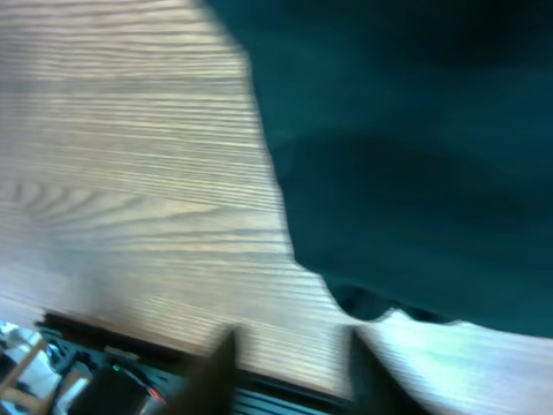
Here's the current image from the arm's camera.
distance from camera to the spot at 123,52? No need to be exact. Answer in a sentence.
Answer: Its depth is about 23 cm.
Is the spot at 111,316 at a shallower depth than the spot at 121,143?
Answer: No
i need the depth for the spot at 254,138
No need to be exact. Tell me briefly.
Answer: Close to 23 cm.
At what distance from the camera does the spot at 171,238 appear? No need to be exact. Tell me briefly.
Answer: Close to 31 cm.
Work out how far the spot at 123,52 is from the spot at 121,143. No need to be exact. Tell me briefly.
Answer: Looks like 7 cm.
